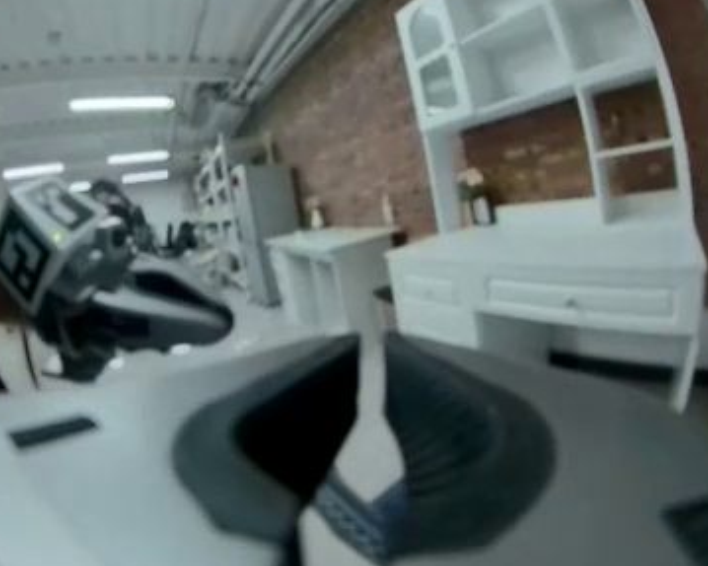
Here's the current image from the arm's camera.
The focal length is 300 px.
1. what depth is the point at (160, 0) at
Answer in metres. Round it. Digits only.
1.4
2. Locate a desk and estimate the distance from the camera (metres). Don't guess: give "NOT_FOUND" if it isn't shown.
(572, 273), 0.6 m
3. Depth reading at the point at (365, 415), in metres? Round it. Digits only.
1.4
